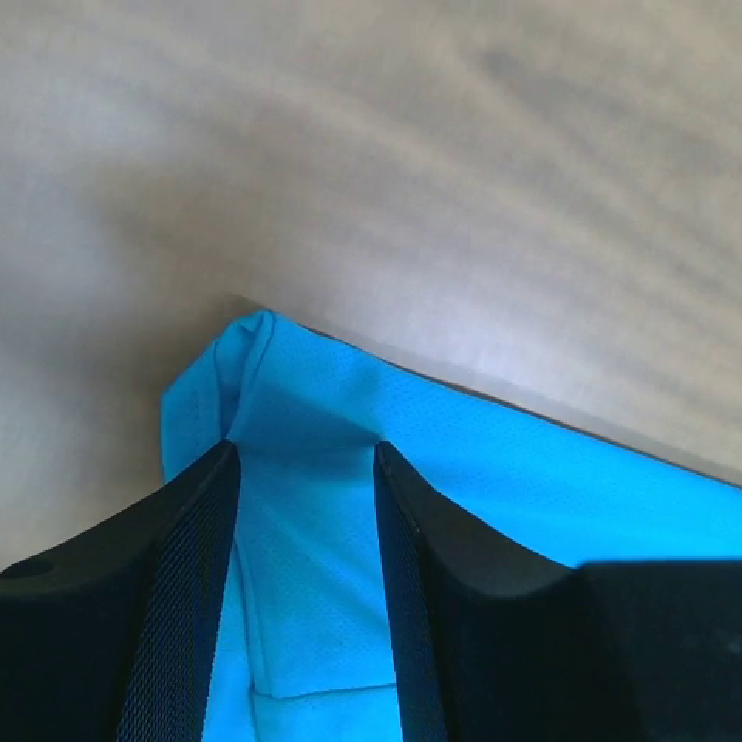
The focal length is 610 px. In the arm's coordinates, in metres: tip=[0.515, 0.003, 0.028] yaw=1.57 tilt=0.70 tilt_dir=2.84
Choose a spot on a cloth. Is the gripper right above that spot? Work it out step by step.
Cloth: pixel (303, 402)
Going straight down, the gripper lands at: (298, 450)
Error right in the picture ~ 0.001 m
Error up in the picture ~ 0.013 m
Picture right, in the arm's axes = (cos(yaw), sin(yaw)) = (cos(1.57), sin(1.57)) = (0.001, 1.000)
Picture up, in the arm's axes = (-sin(yaw), cos(yaw)) = (-1.000, 0.001)
Move = error right * picture right + error up * picture up = 0.001 * (0.001, 1.000) + 0.013 * (-1.000, 0.001) = (-0.013, 0.001) m
Target = tip + move = (0.515, 0.003) + (-0.013, 0.001) = (0.502, 0.004) m
Distance to move = sqrt((-0.013)**2 + 0.001**2) = 0.013 m
Lined up (within 0.02 m)? 0.013 < 0.02, so yes
